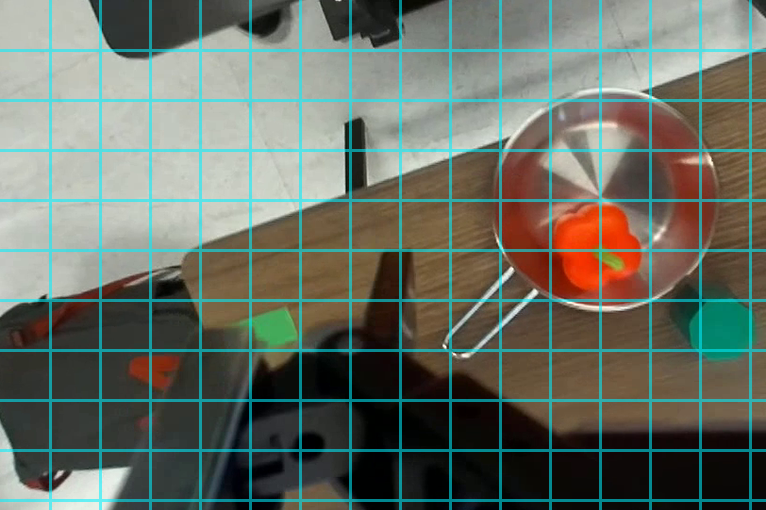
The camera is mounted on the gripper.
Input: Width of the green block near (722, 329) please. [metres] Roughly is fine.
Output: 0.05
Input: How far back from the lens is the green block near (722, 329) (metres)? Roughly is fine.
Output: 0.42
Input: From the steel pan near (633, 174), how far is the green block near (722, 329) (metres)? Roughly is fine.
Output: 0.11
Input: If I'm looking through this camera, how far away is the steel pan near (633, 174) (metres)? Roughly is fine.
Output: 0.45
